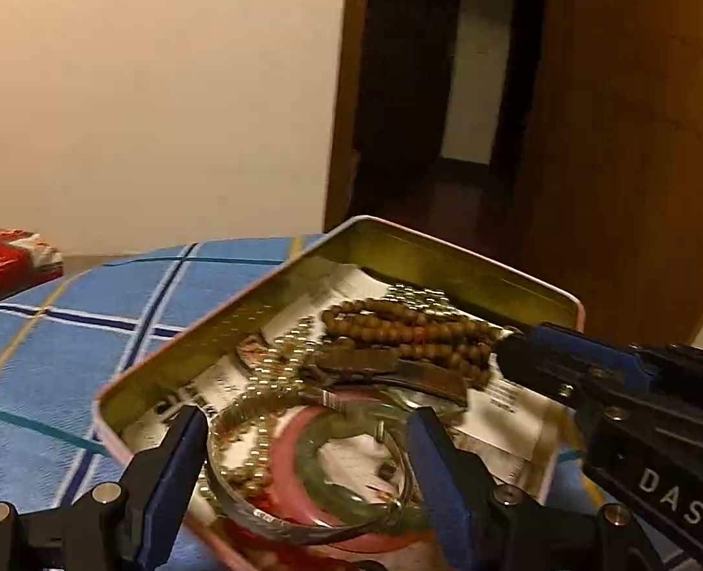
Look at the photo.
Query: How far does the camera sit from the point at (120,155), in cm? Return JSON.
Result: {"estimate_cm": 105.1}
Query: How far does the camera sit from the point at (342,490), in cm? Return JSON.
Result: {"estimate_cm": 14.3}
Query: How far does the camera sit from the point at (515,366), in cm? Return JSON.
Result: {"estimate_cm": 14.3}
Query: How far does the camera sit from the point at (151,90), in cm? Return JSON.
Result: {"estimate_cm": 97.0}
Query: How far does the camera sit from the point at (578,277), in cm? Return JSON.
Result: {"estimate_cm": 119.1}
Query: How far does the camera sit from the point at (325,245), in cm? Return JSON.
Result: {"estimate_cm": 23.4}
